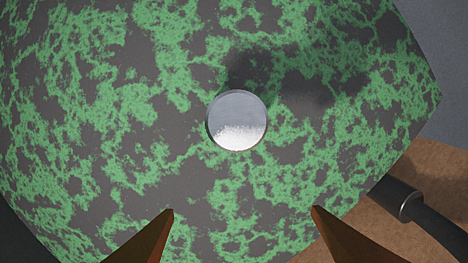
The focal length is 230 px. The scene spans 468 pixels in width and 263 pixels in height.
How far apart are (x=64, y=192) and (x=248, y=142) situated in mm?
398

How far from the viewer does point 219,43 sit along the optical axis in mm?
344

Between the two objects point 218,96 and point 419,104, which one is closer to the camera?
point 218,96

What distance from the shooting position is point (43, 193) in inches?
14.51

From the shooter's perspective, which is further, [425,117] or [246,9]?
[425,117]

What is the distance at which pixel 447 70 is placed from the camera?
4.191 ft

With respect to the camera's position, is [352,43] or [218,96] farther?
[352,43]

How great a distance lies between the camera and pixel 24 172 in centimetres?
35.7

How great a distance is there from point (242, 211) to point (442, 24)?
2188 mm

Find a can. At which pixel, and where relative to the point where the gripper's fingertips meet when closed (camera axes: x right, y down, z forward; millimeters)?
(236, 121), offset (-4, -75, 90)

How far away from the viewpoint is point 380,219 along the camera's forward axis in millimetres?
522

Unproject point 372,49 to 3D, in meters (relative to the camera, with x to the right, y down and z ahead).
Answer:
(0.262, -0.156, 0.359)

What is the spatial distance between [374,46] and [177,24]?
1.178ft

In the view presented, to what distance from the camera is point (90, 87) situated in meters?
0.34

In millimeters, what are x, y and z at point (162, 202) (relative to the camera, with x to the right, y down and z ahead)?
(-128, 127, 385)

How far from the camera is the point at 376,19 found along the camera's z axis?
1.143 feet

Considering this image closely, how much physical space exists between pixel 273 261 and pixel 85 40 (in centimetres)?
56.4

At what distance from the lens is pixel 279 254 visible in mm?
421
